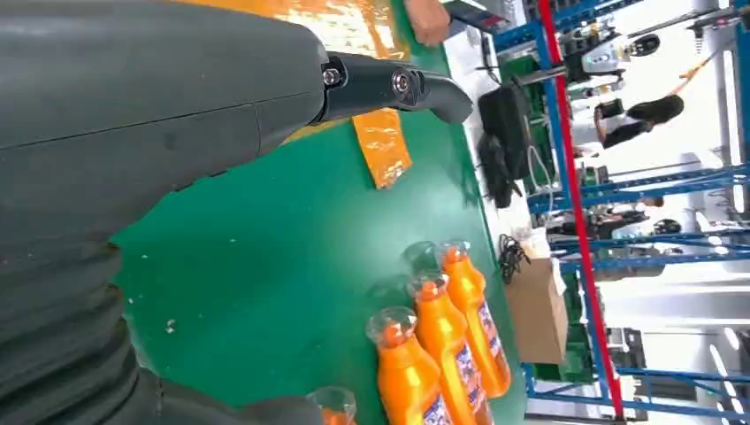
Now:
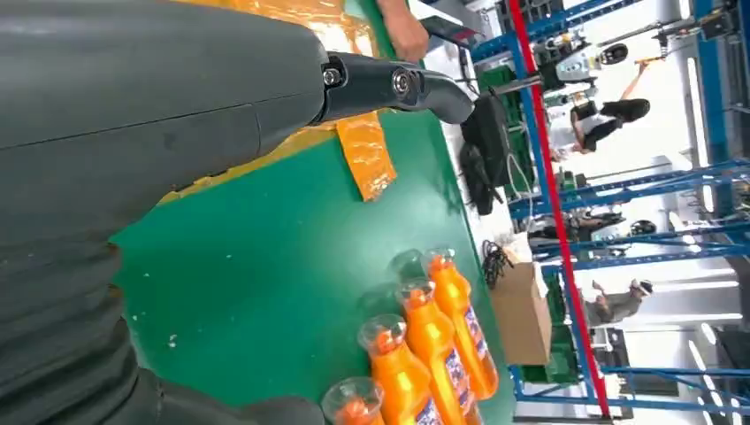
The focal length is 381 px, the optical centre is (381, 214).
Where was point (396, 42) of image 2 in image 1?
[416, 24]
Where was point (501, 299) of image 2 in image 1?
[516, 295]
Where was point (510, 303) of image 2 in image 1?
[526, 299]
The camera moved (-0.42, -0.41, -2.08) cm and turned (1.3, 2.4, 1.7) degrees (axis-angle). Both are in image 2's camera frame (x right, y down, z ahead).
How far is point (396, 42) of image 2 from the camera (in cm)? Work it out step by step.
Same point in image 1: (416, 24)
Lens distortion: small
Corrected for the turn = (416, 24) rotated by (-1.3, -2.4, -1.7) degrees = (394, 34)
Disparity in y = 34 − 42 = -8 px, too small to triangulate
Depth by eye ≈ 78.6 cm
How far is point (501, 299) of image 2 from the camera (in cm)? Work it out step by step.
Same point in image 1: (516, 295)
Lens distortion: small
Corrected for the turn = (516, 295) rotated by (-1.3, -2.4, -1.7) degrees = (501, 299)
Disparity in x = 501 − 501 = 0 px, too small to triangulate
Depth by eye ≈ 111.4 cm
